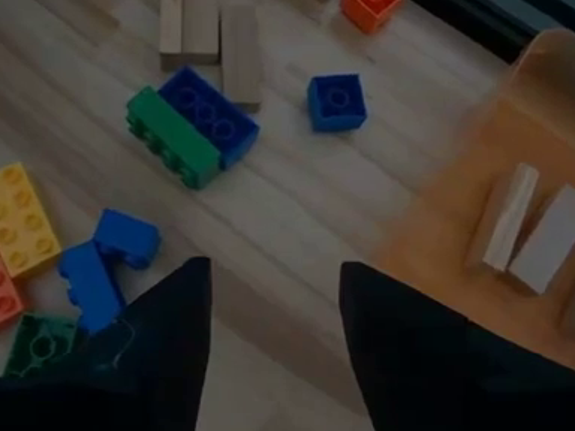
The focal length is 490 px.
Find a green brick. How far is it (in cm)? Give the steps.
Position in the image: (175, 141)
Endpoints: (132, 99), (213, 177)
Apparent size = √((213 − 132)² + (177 − 99)²) = 112 px
Actual size ≈ 6.8 cm
Depth = focal length × actual size ÷ apparent size = 490 × 6.8 ÷ 112 = 29.8 cm
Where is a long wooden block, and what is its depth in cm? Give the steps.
Position in the image: (538, 261)
Endpoints: (535, 227), (569, 250)
Apparent size = √((569 − 535)² + (250 − 227)²) = 41 px
Actual size ≈ 2.4 cm
Depth = focal length × actual size ÷ apparent size = 490 × 2.4 ÷ 41 = 28.7 cm
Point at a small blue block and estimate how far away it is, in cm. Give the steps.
Position in the image: (336, 92)
Endpoints: (309, 103), (364, 103)
Apparent size = 364 − 309 = 55 px
Actual size ≈ 3.6 cm
Depth = focal length × actual size ÷ apparent size = 490 × 3.6 ÷ 55 = 32.1 cm
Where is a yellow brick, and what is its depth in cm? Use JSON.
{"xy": [9, 204], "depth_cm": 28.4}
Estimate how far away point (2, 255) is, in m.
0.276
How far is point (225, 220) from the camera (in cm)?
31.0
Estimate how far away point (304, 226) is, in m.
0.312
